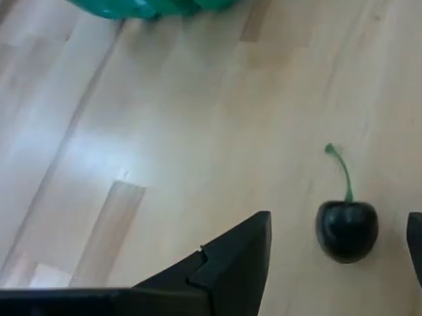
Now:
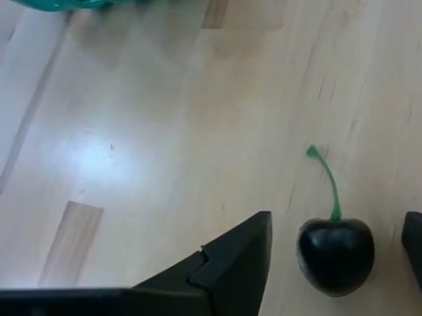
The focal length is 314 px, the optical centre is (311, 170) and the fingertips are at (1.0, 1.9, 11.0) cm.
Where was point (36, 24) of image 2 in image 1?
[91, 29]
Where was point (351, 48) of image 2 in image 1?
[366, 65]
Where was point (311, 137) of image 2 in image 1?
[329, 136]
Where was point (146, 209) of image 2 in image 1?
[183, 190]
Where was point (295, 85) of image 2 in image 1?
[317, 93]
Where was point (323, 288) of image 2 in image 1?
[335, 256]
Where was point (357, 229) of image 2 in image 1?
[365, 209]
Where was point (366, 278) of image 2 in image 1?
[370, 250]
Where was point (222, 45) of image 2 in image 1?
[256, 57]
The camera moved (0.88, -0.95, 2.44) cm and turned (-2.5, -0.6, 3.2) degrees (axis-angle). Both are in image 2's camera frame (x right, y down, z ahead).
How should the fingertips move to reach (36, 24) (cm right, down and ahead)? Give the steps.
Match in image 1: (91, 29)
Lens distortion: small
With the camera's turn undone = (91, 29) rotated by (2.5, 0.6, -3.2) degrees = (84, 26)
Parallax in x = 84 − 36 = 48 px
Pixels from centre = 84 − 311 = -227 px
Depth = (focal length × move right − pixels from centre × move ahead) ÷ parallax = (314 × 0.88 − (-227) × 2.44) ÷ 48 = (276.32 − (-553.88)) ÷ 48 = 830.2 ÷ 48 = 17.3 cm
Right of the camera ≈ -15.4 cm
Down from the camera ≈ -8.1 cm
From the fingertips = (right, down, depth) − fingertips = (-15.4, -8.1, 17.3) − (1.0, 1.9, 11.0) = (-16.4, -10.0, 6.3) cm
Between the fingers? no
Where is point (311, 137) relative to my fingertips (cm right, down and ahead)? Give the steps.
Match in image 1: (329, 136)
Lens distortion: small
With the camera's turn undone = (329, 136) rotated by (2.5, 0.6, -3.2) degrees = (330, 121)
Parallax in x = 330 − 311 = 19 px
Pixels from centre = 330 − 311 = 19 px
Depth = (focal length × move right − pixels from centre × move ahead) ÷ parallax = (314 × 0.88 − 19 × 2.44) ÷ 19 = (276.32 − 46.36) ÷ 19 = 229.96 ÷ 19 = 12.1 cm
Right of the camera = (x − centre x) × depth ÷ focal length = (311 − 311) × 12.1 ÷ 314 = 0.0 cm
Down from the camera = (y − centre y) × depth ÷ focal length = (137 − 170) × 12.1 ÷ 314 = -1.3 cm
From the fingertips = (right, down, depth) − fingertips = (0.0, -1.3, 12.1) − (1.0, 1.9, 11.0) = (-1.0, -3.2, 1.1) cm
Between the fingers? no
